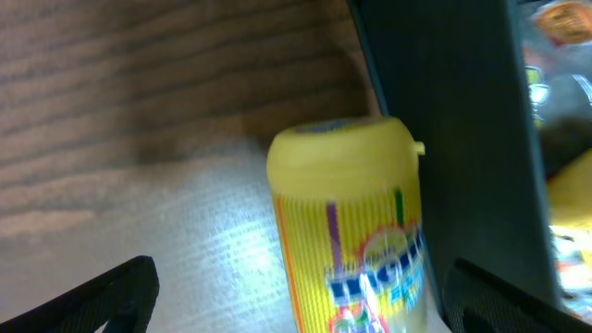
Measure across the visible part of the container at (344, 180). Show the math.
Physical span ≈ 5.0 cm
Edges: (278, 228), (420, 224)
Span in pixels = √((420 - 278)² + (228 - 224)²) = 142 px
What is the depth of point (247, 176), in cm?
14.5
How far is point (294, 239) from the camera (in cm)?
10.4
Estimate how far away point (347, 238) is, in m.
0.095
